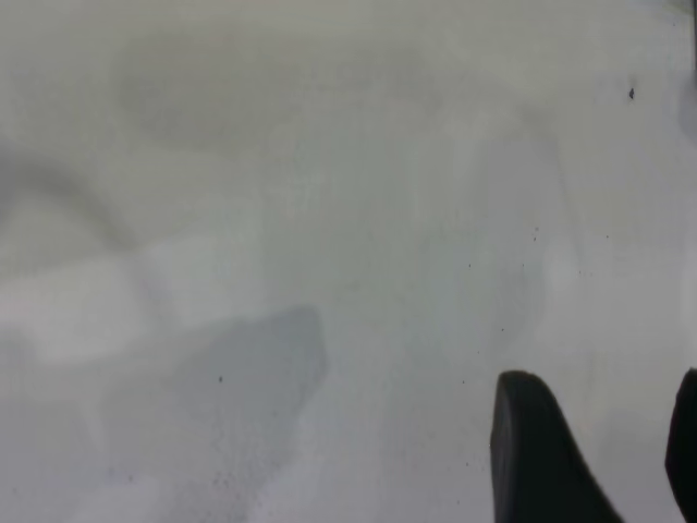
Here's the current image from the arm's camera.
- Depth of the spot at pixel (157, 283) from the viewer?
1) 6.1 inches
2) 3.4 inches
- 1)
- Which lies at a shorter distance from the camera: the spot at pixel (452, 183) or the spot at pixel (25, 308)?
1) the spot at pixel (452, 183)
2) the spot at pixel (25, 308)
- 2)
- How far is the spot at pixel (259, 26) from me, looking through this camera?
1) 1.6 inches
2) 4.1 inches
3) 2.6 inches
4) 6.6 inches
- 4)
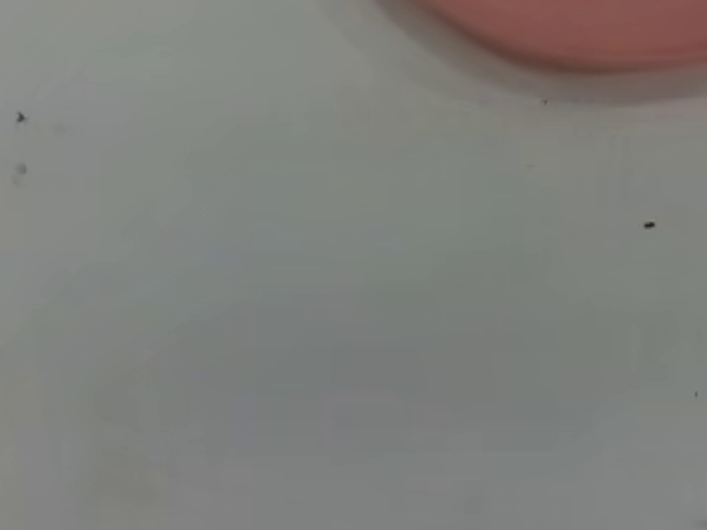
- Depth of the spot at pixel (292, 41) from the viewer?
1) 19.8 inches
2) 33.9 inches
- 1)
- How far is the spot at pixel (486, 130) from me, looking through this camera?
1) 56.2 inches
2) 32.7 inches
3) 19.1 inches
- 3)
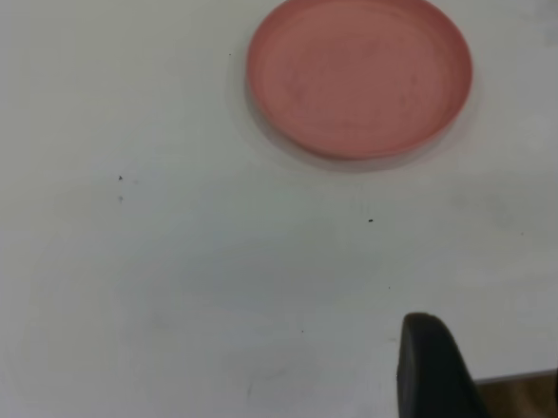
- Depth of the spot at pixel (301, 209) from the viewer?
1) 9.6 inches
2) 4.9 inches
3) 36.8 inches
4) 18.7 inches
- 4)
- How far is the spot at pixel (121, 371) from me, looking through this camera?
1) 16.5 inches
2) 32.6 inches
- 1)
